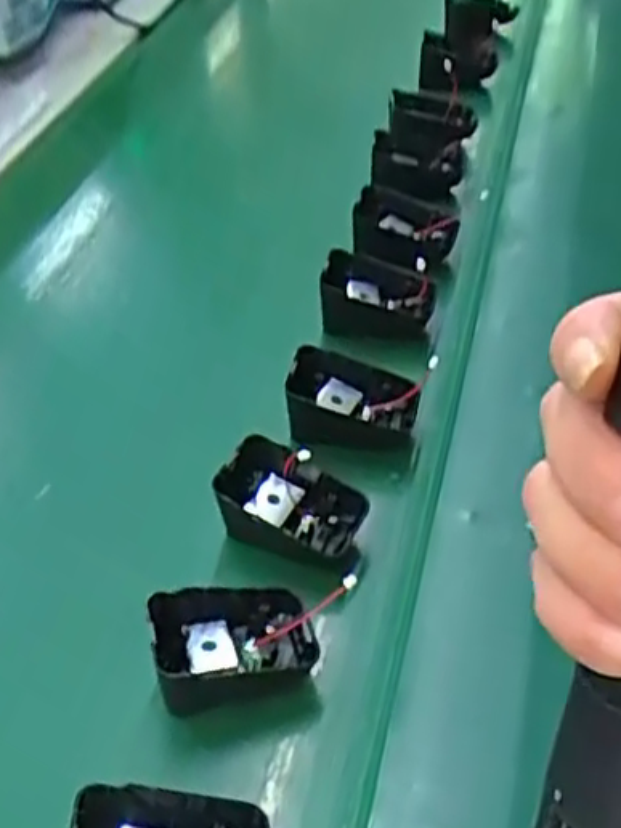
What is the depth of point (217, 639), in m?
0.383
